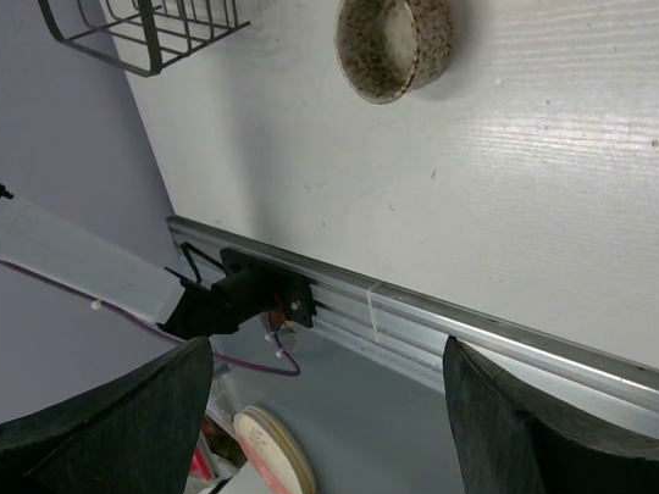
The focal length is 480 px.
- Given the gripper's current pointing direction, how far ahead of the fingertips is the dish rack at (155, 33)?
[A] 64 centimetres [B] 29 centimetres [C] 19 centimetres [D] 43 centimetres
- [B] 29 centimetres
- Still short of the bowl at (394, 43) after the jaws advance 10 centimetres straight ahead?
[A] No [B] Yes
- [B] Yes
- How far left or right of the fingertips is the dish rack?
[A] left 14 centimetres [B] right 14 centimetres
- [A] left 14 centimetres
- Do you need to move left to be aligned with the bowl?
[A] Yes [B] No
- [B] No
